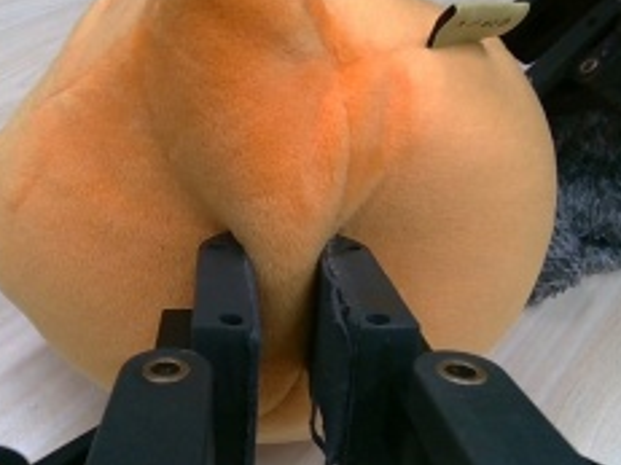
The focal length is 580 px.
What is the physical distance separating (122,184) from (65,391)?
0.296 feet

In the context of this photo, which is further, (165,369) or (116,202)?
(116,202)

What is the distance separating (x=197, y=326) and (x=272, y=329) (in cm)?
2.5

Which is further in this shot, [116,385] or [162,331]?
[162,331]

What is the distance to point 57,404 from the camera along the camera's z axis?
15.8 cm

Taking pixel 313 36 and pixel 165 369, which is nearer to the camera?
pixel 165 369

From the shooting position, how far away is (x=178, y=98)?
92 mm

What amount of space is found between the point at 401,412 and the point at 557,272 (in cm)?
15.7

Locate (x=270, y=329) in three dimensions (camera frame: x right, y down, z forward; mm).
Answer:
(-7, 16, 98)

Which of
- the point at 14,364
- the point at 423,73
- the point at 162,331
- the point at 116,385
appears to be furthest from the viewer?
the point at 14,364

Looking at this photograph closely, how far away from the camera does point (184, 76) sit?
3.55 inches

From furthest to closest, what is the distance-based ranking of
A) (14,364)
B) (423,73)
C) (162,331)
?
1. (14,364)
2. (423,73)
3. (162,331)

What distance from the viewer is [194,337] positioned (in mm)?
75

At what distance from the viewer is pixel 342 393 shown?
0.264ft

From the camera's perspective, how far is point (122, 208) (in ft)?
0.331

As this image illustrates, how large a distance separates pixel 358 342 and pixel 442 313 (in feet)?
0.174

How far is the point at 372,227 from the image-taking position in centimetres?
10.9

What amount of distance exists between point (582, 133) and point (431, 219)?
0.134 m

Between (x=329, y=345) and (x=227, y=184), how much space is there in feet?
0.099

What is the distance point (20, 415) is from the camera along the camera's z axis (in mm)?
153

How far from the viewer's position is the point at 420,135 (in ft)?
0.341

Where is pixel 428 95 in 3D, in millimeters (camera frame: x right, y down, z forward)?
(20, -24, 105)

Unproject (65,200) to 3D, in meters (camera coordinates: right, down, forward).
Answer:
(-0.045, -0.006, 0.103)
